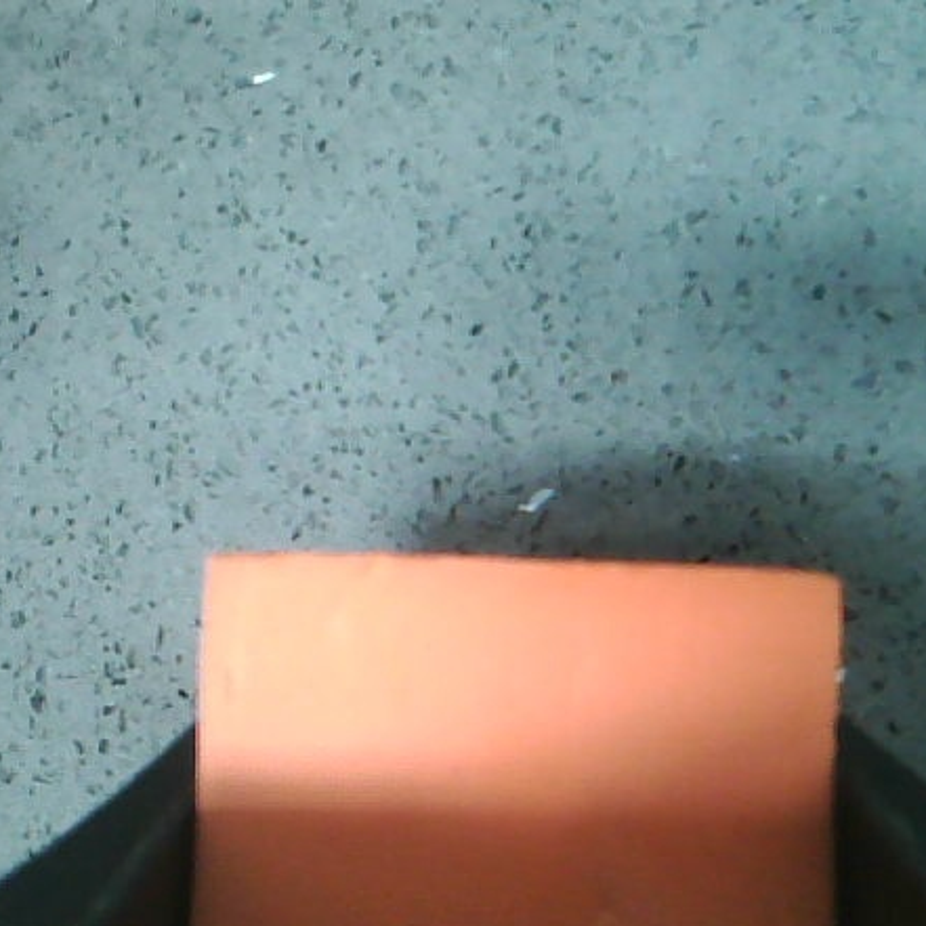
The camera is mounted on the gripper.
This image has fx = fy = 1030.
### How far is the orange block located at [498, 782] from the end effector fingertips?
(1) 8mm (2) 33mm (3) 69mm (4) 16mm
(2)

